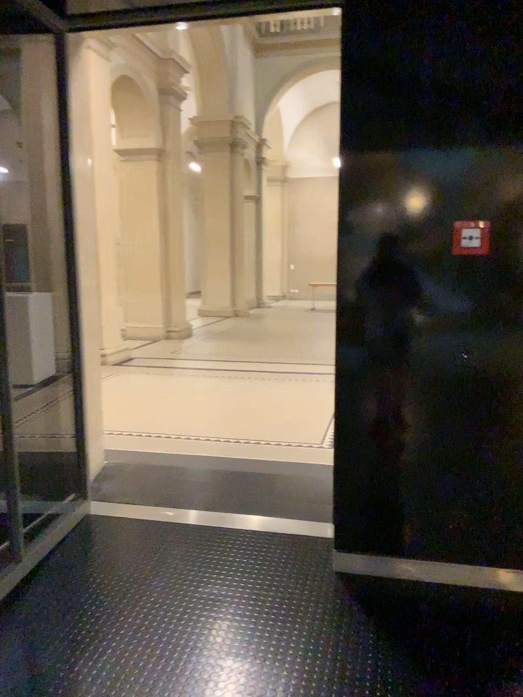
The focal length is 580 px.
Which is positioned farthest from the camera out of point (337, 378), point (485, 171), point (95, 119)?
point (95, 119)

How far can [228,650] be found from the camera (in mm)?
2092

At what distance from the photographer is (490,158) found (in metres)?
2.21

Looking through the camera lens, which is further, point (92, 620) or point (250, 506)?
point (250, 506)

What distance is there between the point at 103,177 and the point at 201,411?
2.05m

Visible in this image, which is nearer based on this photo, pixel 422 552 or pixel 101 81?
pixel 422 552

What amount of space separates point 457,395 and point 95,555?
1.80m

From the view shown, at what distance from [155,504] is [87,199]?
1880 mm

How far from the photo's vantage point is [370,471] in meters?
2.51

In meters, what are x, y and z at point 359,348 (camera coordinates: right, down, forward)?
(0.40, 0.01, 2.42)

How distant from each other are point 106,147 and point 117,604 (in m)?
2.71

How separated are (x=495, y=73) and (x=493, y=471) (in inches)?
61.2

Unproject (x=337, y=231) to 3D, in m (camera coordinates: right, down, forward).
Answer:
(0.31, -0.47, 2.38)

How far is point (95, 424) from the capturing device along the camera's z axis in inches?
147

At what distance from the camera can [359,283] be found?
2.38m

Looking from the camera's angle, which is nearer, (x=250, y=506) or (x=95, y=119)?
(x=250, y=506)

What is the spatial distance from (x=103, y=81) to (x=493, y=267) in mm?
2681

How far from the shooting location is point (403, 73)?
2.24 metres

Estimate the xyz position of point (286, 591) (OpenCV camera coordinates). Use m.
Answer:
(0.10, 1.03, 2.44)

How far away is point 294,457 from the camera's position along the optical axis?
405cm

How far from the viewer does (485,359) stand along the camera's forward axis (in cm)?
232

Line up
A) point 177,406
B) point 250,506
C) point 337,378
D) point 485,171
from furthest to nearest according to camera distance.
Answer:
point 177,406
point 250,506
point 337,378
point 485,171

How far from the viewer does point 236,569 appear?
8.53 feet
